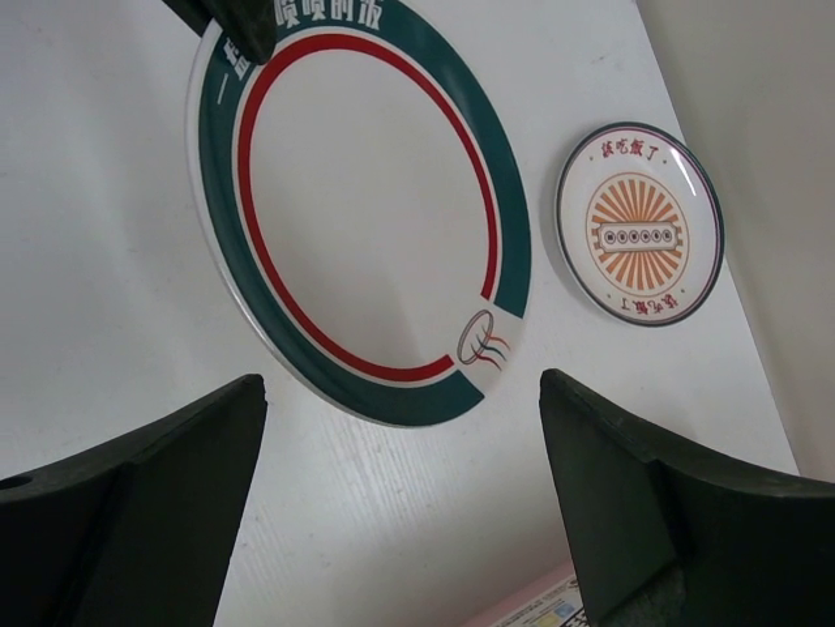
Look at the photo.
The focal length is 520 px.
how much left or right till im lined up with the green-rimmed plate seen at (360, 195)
left by 1.6 centimetres
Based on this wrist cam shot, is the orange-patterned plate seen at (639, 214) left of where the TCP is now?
nope
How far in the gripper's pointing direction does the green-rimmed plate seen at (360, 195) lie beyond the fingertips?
around 7.6 centimetres
